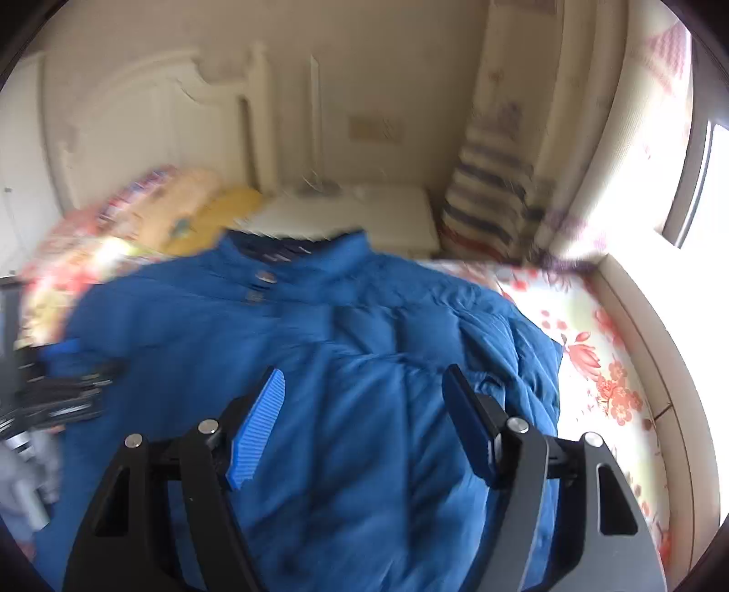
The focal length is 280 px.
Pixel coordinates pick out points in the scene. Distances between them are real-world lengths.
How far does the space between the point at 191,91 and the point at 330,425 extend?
3.806 ft

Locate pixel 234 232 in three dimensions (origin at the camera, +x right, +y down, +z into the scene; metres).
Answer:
(-0.172, -0.090, 0.339)

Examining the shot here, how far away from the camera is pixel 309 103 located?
29.55 inches

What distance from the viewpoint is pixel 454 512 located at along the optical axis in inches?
4.33

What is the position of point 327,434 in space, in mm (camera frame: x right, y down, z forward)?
(-20, 74, 140)

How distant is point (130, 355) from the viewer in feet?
0.544

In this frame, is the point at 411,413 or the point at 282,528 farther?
the point at 411,413

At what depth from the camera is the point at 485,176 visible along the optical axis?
58.2 cm

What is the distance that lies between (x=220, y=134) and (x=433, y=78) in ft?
2.487

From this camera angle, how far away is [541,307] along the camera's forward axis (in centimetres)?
28.3

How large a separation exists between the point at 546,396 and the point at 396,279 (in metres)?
0.177

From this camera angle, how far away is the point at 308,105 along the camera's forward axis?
75.5 centimetres

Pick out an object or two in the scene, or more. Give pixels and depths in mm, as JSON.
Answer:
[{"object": "snap buttons", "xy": [265, 277], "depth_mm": 274}]

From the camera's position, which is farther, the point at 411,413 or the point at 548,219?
the point at 548,219

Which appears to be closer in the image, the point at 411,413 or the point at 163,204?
the point at 411,413

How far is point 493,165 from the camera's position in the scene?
0.557 metres

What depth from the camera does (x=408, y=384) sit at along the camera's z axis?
6.48 inches

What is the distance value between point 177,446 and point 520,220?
23.28 inches
